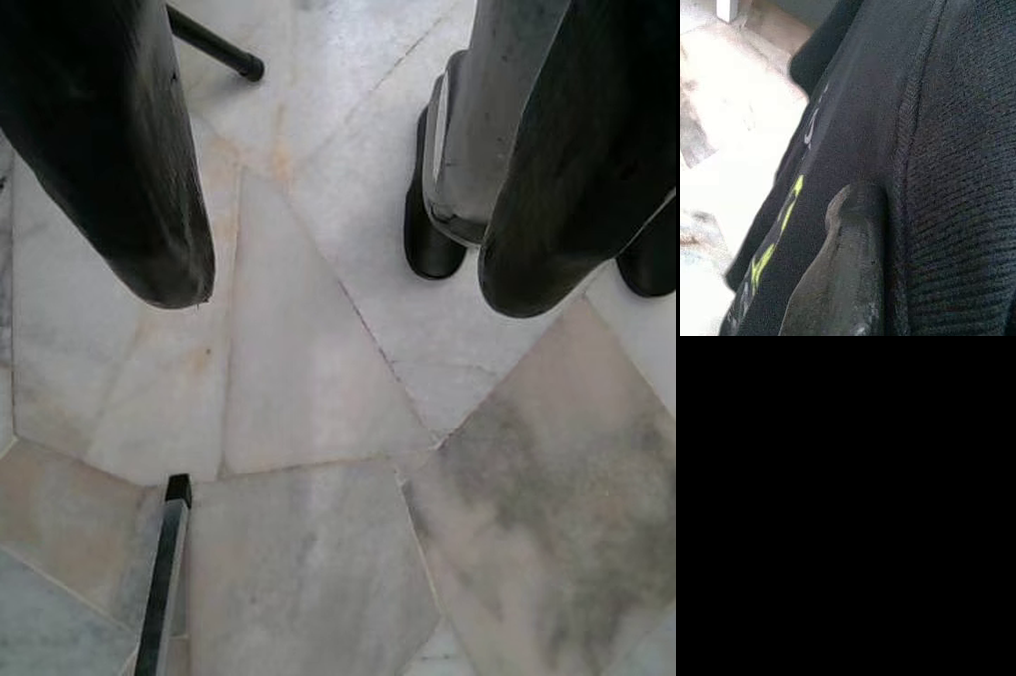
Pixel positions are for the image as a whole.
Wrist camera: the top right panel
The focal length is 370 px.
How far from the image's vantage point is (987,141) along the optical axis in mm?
61

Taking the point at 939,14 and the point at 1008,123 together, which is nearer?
the point at 1008,123

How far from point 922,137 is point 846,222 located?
2.3cm

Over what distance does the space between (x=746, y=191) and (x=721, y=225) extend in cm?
9.1

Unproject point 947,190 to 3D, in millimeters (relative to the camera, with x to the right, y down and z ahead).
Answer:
(18, 4, 63)

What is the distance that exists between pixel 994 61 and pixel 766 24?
107.3 centimetres

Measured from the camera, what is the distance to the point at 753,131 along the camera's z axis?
2.904 ft

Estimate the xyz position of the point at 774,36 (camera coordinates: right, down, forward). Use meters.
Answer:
(-0.194, -0.353, 1.034)

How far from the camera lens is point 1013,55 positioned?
0.065 m

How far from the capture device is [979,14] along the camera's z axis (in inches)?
2.84

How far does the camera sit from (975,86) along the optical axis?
0.220ft

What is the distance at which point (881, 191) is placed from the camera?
0.080 metres

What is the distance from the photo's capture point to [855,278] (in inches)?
2.34

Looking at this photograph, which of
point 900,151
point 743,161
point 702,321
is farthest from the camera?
point 743,161

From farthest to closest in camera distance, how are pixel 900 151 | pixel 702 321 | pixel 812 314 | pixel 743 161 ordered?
pixel 743 161 > pixel 702 321 > pixel 900 151 > pixel 812 314

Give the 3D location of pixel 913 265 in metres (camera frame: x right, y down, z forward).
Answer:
(0.012, 0.017, 0.063)

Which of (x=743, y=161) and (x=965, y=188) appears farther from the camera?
(x=743, y=161)

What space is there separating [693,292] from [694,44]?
0.592m

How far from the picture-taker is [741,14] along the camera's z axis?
101.6cm

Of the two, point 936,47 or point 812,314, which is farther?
point 936,47

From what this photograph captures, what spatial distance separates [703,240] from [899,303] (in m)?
0.746

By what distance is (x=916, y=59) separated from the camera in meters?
0.086

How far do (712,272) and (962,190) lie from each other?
0.737m
